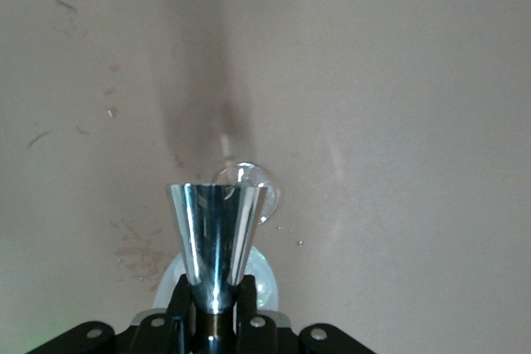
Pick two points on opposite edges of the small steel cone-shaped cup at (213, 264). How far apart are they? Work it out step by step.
Physical span ≈ 4.9 cm
Opposite edges: (212, 313), (217, 185)
Span in pixels = sqrt((217 - 212)^2 + (313 - 185)^2) = 128 px
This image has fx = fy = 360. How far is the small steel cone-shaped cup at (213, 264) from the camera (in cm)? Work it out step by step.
Depth = focal length * physical span / span in pixels = 360 * 4.9 / 128 = 13.8 cm
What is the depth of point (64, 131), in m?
0.35
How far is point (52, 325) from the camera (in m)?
0.48
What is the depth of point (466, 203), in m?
0.33
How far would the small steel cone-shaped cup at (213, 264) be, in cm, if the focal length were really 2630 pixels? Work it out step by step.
Depth = focal length * physical span / span in pixels = 2630 * 4.9 / 128 = 100.7 cm
